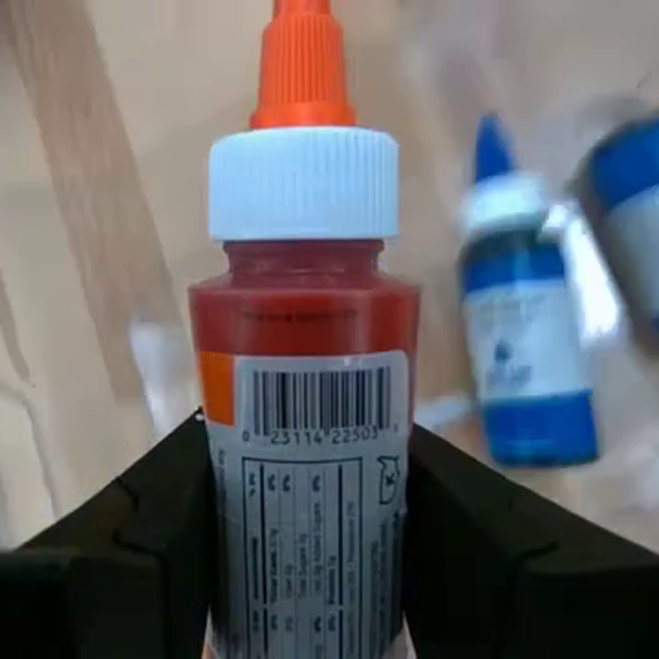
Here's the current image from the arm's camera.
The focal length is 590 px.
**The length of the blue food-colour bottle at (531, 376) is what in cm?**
12.3

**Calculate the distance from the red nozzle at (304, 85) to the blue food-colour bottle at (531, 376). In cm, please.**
14.5

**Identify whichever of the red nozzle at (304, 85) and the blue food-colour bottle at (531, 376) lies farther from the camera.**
blue food-colour bottle

